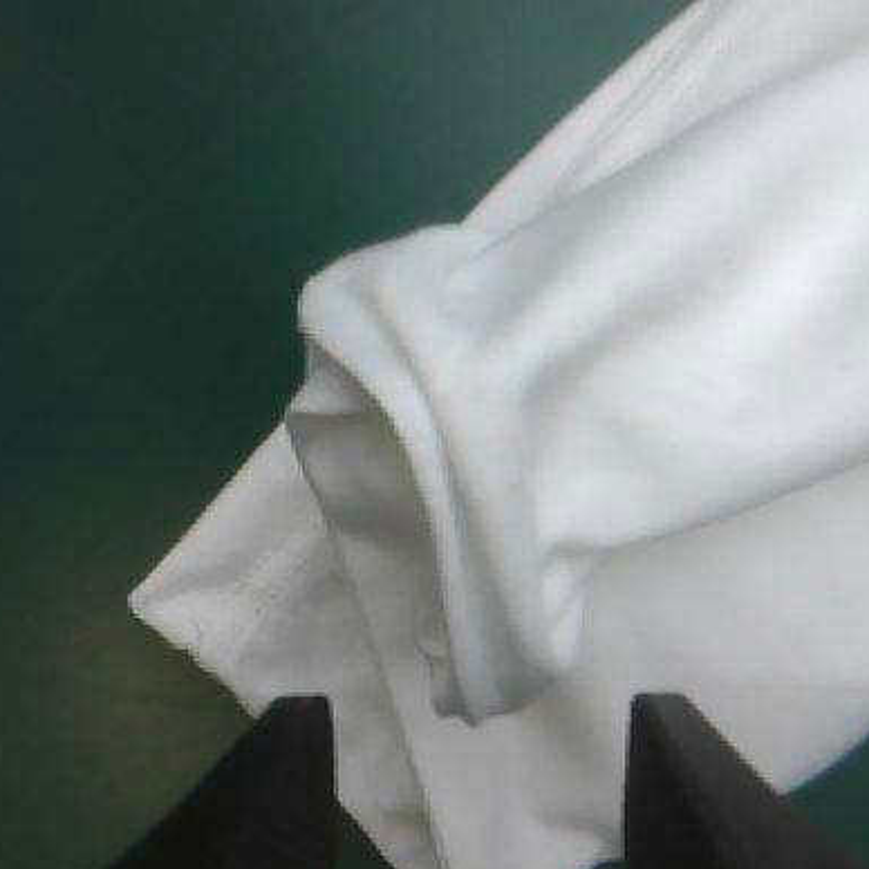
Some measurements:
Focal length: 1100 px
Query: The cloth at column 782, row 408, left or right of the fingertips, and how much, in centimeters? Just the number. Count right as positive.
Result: 4.9
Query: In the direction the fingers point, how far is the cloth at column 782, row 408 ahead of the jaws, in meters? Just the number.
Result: 0.073
